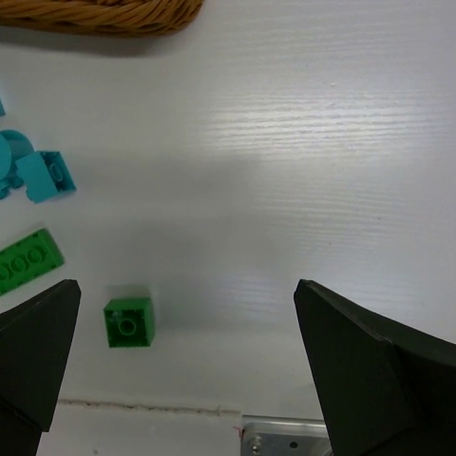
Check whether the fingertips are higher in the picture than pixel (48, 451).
Yes

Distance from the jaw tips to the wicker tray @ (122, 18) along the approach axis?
Approximately 5.1 inches

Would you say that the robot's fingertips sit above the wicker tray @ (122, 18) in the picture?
No

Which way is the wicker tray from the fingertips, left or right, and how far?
Left: 1.3 inches

